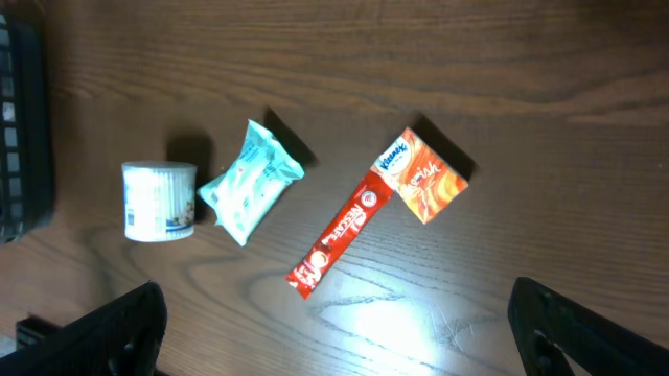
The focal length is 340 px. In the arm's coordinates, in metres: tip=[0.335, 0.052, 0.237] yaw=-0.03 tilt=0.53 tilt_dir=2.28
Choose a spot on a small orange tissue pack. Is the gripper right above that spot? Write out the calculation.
Small orange tissue pack: pixel (414, 171)
Spot straight below the gripper: (423, 216)
Offset right in the picture ≈ -0.007 m
Offset up in the picture ≈ 0.040 m
Picture right, in the arm's axes = (cos(yaw), sin(yaw)) = (cos(-0.03), sin(-0.03)) = (1.000, -0.030)
Picture up, in the arm's axes = (-sin(yaw), cos(yaw)) = (0.030, 1.000)
Move = offset right · picture right + offset up · picture up = -0.007 · (1.000, -0.030) + 0.040 · (0.030, 1.000) = (-0.006, 0.040) m
Goal = tip + move = (0.335, 0.052) + (-0.006, 0.040) = (0.329, 0.092) m
Distance to move = √((-0.006)² + 0.040²) = 0.040 m
Lined up (within 0.02 m)? 0.040 ≥ 0.02, so no
